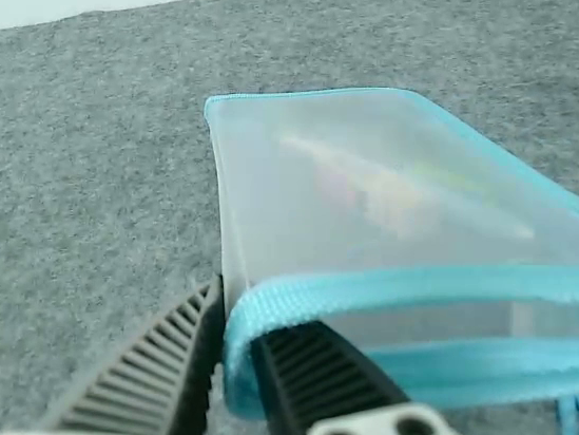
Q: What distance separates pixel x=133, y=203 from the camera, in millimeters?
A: 266
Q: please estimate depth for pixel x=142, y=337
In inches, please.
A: 4.0
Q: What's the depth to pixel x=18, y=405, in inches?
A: 7.7
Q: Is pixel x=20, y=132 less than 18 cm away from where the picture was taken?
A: no
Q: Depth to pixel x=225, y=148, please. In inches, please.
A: 9.9
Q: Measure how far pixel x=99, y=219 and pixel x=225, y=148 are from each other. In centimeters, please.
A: 8.0
